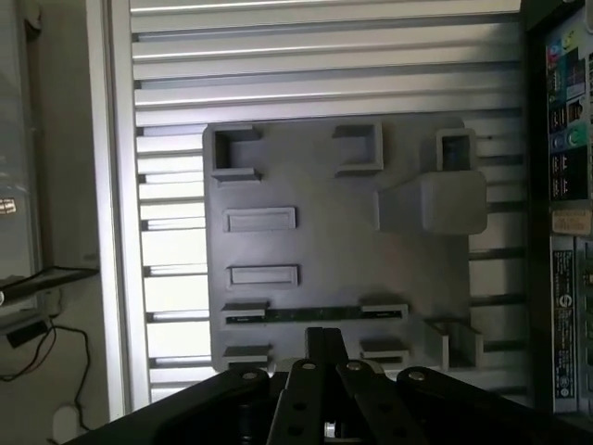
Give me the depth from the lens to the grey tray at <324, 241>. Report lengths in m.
0.301 meters
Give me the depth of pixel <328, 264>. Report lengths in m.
0.301 meters
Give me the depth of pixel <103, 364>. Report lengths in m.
1.187 meters
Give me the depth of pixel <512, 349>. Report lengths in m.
0.309 meters
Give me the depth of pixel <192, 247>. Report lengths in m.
0.311 meters
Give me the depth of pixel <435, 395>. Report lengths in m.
0.092 meters
